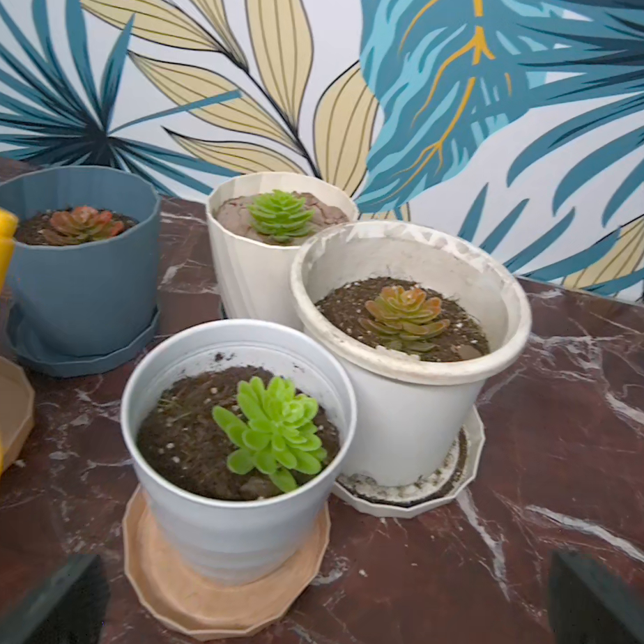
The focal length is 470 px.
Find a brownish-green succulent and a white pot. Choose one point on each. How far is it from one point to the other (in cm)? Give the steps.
Brownish-green succulent: pixel (81, 225), depth ≈ 39.5 cm
White pot: pixel (235, 539), depth ≈ 23.6 cm
Difference across the image ≈ 23.5 cm
Depth difference = 39.5 − 23.6 = 15.9 cm
Distance = √(difference across the image² + depth difference²) = √(23.5² + 15.9²) = 28.4 cm
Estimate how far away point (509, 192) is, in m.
0.606
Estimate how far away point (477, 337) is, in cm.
36.0
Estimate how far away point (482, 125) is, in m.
0.569
